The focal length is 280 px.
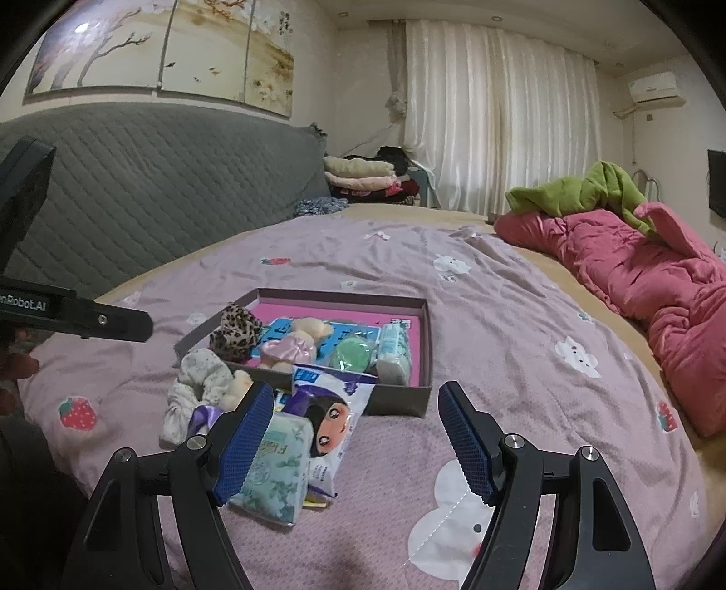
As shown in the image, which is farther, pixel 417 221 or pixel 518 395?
pixel 417 221

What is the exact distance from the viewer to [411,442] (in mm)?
227

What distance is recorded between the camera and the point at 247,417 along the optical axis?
8.8cm

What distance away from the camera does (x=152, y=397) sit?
255 mm

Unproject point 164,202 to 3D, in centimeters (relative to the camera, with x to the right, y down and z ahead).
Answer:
(-61.0, -34.2, 68.1)

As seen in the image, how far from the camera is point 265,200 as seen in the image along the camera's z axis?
1.214 meters

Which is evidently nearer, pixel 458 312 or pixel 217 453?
pixel 217 453

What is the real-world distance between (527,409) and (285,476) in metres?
0.253

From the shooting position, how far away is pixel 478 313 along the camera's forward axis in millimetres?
439

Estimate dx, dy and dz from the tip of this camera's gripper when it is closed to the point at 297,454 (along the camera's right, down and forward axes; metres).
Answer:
(-0.042, 0.059, 0.038)

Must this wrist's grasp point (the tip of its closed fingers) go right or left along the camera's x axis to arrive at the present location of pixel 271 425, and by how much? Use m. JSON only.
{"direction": "left", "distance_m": 0.061}

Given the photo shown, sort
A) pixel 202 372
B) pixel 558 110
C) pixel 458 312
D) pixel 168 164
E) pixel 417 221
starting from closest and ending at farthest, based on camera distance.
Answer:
pixel 202 372 < pixel 458 312 < pixel 168 164 < pixel 417 221 < pixel 558 110

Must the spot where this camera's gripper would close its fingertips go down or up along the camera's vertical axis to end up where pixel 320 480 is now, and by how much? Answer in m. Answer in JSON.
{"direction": "down", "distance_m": 0.087}

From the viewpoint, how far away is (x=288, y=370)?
28.1 cm

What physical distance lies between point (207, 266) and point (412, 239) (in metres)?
0.613

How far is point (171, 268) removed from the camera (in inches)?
25.79

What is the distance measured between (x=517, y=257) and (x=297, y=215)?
3.821 feet

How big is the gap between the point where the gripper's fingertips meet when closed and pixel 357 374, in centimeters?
12.3

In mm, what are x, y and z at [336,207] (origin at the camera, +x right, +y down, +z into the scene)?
(-125, -612, 1573)

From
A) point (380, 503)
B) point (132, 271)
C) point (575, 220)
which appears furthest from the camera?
point (575, 220)

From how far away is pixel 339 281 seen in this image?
0.576 m

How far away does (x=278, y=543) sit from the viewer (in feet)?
0.459

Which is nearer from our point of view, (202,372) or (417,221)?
(202,372)

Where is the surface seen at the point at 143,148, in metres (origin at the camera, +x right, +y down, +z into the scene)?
(-0.653, -0.495, 0.552)

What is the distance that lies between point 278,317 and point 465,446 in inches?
16.10

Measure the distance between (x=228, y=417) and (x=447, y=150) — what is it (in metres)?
3.004

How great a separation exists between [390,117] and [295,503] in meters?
3.137
